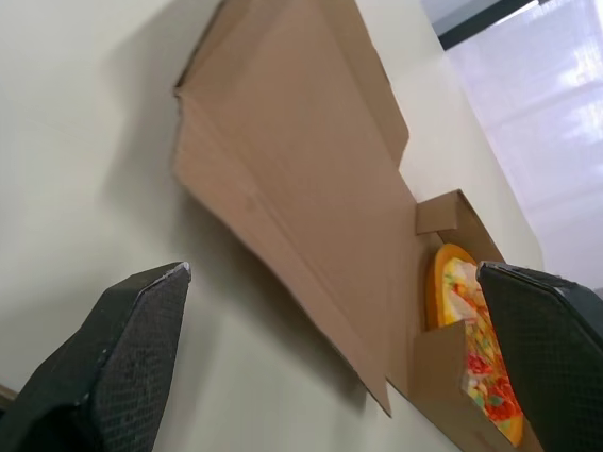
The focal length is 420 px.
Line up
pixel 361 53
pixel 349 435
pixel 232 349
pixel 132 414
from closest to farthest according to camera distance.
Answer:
pixel 132 414 < pixel 232 349 < pixel 349 435 < pixel 361 53

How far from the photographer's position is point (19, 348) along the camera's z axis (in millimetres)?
94

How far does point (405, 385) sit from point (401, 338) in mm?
27

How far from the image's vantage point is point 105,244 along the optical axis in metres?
0.118

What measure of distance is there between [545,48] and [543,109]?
0.379 ft

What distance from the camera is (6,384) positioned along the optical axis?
9.0cm

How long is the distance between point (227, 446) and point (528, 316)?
0.326 ft

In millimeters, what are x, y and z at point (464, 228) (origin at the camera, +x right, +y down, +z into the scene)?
(136, 2, 352)

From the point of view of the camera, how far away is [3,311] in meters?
0.093

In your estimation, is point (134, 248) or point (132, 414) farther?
point (134, 248)

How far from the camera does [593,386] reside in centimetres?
6.2

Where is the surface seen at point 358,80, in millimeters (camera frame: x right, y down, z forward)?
(42, -106, 309)

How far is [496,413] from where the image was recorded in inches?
11.23

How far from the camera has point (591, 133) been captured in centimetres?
81.7

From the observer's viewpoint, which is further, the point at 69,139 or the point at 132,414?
the point at 69,139

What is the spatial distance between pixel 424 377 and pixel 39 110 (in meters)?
0.233

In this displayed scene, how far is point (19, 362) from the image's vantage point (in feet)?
0.305

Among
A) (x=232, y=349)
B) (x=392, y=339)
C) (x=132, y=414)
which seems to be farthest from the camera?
(x=392, y=339)

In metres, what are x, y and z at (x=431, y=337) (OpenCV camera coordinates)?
(0.082, 0.071, 0.265)

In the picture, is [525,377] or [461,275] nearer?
[525,377]

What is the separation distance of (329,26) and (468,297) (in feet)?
0.719

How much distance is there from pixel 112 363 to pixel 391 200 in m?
0.265

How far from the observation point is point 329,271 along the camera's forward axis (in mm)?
206
